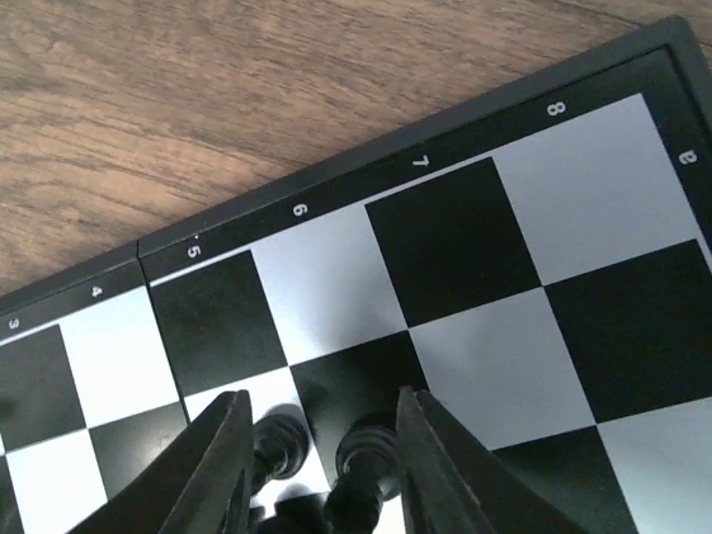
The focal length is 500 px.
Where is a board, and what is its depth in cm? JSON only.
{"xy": [512, 255], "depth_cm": 11.2}
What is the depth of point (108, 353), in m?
0.140
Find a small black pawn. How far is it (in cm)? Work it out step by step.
Pixel: (281, 435)
Opposite edges: (279, 478), (282, 414)
Size in the image = √((282 - 279)² + (478 - 414)²) = 64 px
Physical size ≈ 1.5 cm
Distance = focal length · physical size / size in the image = 500 · 1.5 / 64 = 11.7 cm
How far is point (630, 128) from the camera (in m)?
0.106
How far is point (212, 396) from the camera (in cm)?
13.1
